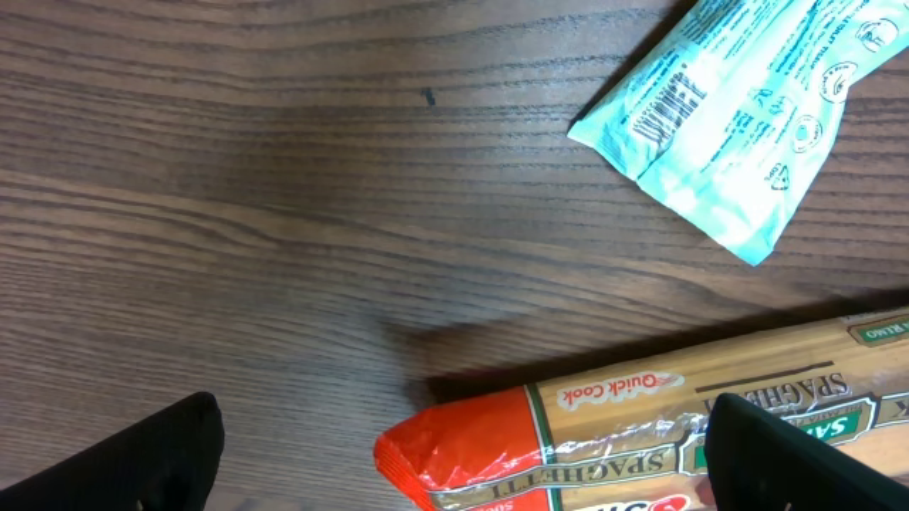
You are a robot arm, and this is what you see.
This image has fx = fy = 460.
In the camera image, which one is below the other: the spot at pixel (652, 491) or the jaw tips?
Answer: the spot at pixel (652, 491)
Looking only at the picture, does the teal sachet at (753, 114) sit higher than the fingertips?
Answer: yes
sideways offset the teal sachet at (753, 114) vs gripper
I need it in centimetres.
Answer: 10.3 cm to the right
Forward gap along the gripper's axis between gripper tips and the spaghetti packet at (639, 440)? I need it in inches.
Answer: 2.4 in
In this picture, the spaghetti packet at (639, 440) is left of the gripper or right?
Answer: right
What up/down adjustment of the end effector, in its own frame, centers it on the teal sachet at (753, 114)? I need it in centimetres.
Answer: 4.7 cm up
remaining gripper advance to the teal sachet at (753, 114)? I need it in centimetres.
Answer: 9.3 cm
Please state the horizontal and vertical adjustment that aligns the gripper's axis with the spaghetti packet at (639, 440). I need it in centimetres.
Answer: 7.3 cm to the right, then 7.4 cm down
